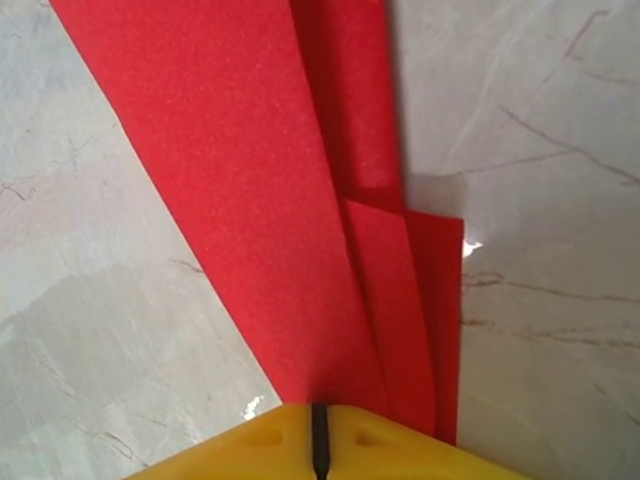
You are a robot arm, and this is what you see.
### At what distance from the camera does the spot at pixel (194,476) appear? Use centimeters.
7.0 cm

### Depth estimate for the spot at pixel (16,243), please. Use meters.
0.167 m

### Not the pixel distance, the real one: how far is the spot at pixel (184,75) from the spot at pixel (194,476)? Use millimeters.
56 mm

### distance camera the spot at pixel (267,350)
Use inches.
3.9 in

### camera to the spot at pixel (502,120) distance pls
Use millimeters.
61 mm

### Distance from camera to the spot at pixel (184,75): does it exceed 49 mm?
yes

